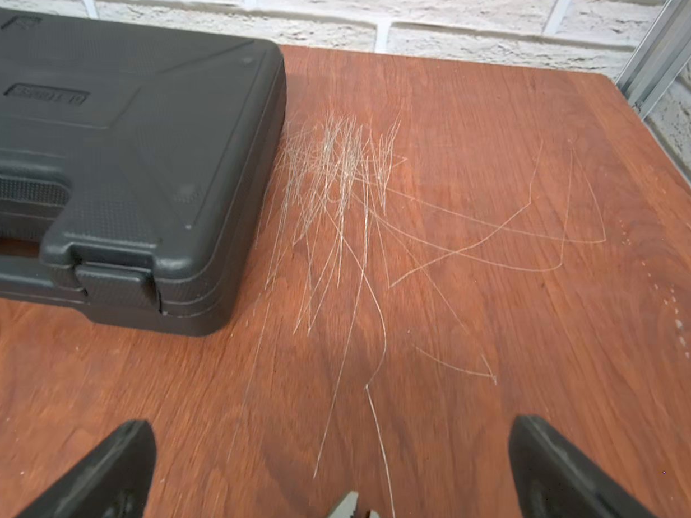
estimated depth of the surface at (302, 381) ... 191 mm
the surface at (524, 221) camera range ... 266 mm
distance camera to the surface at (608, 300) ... 238 mm
